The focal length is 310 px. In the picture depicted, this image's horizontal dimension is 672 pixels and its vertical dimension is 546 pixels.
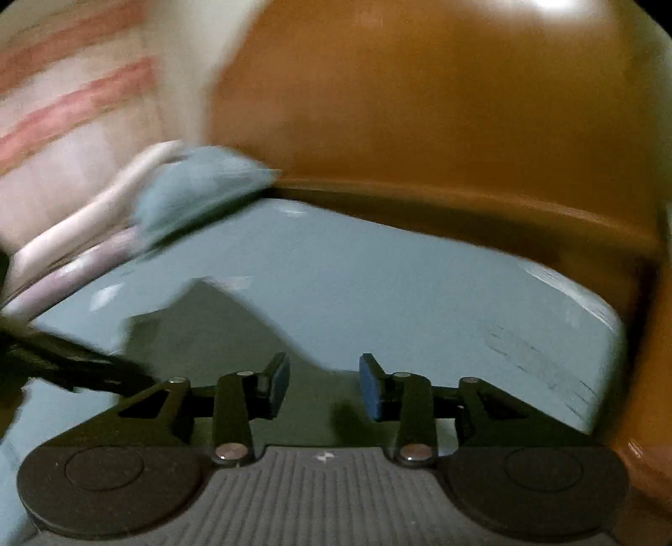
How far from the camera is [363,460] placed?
0.05 meters

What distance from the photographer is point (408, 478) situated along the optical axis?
0.05 m

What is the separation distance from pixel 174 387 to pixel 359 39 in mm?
475

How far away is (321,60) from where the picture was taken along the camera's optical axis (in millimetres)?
425

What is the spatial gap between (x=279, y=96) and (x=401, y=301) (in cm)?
55.6

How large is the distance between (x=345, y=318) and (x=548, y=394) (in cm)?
14.9

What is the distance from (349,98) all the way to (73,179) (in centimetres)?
220.9

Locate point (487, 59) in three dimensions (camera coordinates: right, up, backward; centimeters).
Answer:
(16.5, 23.5, -22.3)

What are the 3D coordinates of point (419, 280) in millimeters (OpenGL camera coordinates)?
(77, 8, -250)

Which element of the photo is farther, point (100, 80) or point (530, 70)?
point (100, 80)

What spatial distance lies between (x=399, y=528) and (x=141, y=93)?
2.53m

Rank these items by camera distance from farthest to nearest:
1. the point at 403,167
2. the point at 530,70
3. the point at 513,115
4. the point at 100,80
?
the point at 100,80 > the point at 403,167 > the point at 513,115 > the point at 530,70

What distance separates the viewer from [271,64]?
548 mm

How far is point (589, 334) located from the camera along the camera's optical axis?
0.16 metres

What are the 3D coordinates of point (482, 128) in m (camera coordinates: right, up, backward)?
(0.169, 0.173, -0.275)

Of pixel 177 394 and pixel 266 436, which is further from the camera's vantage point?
pixel 266 436

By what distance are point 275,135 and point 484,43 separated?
20.39 inches

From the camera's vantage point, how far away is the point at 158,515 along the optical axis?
35 millimetres

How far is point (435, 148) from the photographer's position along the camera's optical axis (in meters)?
0.34

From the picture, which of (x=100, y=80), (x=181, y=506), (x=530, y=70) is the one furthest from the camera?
(x=100, y=80)

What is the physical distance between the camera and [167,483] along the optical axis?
43 millimetres

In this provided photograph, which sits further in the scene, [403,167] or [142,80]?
[142,80]

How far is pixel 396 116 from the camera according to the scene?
365mm
